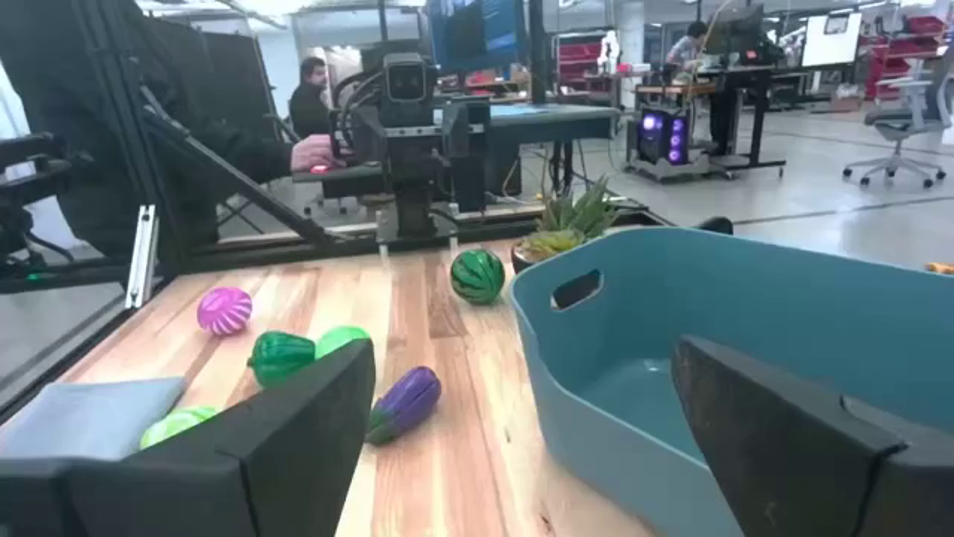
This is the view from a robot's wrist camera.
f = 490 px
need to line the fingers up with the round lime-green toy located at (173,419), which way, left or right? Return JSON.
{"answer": "left"}
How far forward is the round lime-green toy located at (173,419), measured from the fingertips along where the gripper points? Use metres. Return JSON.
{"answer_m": 0.176}
